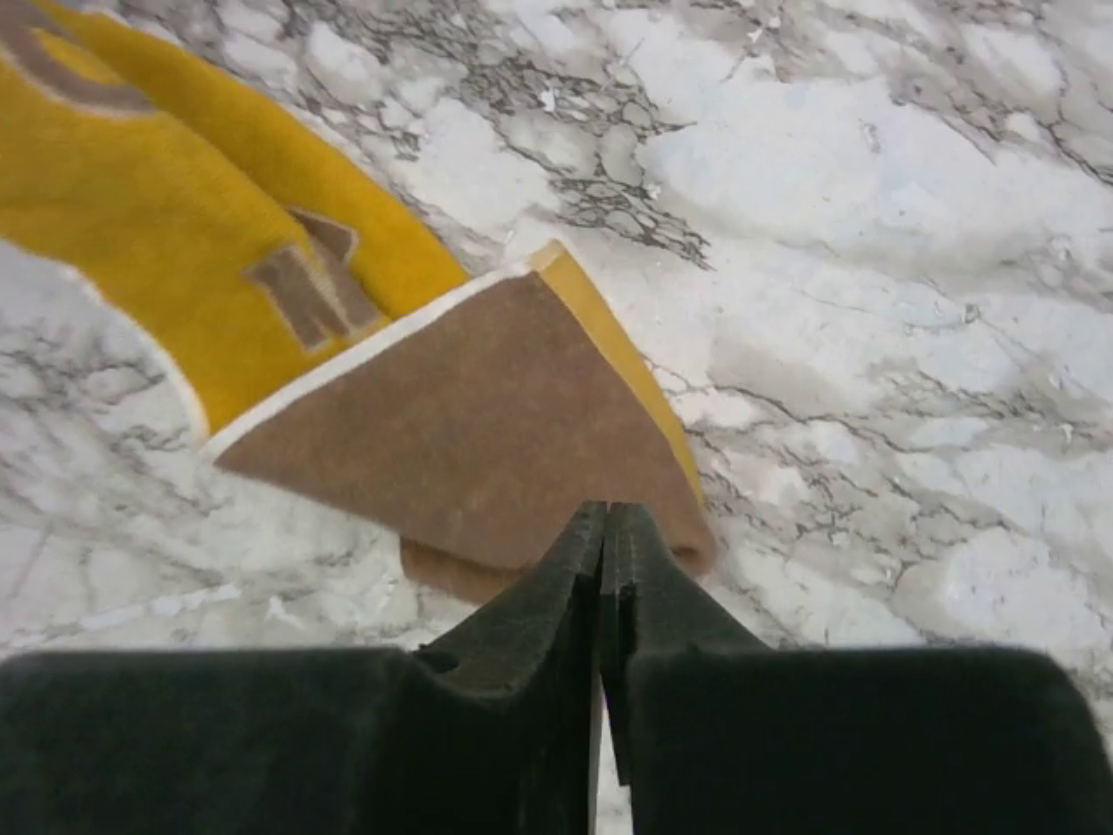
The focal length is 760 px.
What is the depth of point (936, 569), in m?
0.28
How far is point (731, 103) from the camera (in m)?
0.30
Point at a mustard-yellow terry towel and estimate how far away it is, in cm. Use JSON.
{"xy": [439, 399], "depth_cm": 25.9}
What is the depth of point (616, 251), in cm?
29.2
